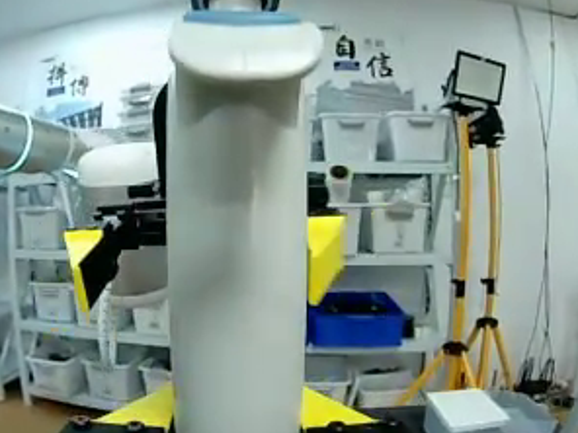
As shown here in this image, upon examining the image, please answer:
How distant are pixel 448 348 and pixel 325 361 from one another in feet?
2.24

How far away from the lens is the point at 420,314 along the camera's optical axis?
2.34 m

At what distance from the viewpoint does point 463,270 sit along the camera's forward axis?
172.6cm

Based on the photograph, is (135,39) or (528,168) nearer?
(528,168)

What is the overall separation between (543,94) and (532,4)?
0.68 metres

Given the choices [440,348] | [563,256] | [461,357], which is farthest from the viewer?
[563,256]

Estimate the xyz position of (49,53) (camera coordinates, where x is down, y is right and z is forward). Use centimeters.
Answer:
(-125.4, -173.7, 252.6)

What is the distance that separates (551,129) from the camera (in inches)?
91.50

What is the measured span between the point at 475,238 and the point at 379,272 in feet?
2.04

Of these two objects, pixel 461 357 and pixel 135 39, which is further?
pixel 135 39

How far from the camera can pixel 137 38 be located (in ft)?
8.16

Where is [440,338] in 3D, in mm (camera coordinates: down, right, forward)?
(587, 760, 1880)

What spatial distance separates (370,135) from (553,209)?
1.47 m

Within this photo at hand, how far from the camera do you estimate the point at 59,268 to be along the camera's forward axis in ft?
7.85

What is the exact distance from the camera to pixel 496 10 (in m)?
2.35

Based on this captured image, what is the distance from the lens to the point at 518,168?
91.52 inches

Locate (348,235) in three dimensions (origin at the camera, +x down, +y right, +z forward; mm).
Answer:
(79, 261, 1794)

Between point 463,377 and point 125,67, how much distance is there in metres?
2.69

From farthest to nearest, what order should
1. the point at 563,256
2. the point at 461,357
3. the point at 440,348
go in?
the point at 563,256
the point at 440,348
the point at 461,357

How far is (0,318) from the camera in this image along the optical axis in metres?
2.23

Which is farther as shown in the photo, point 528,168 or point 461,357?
point 528,168

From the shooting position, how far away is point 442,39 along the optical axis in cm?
237.0

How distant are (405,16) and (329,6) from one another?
0.50m
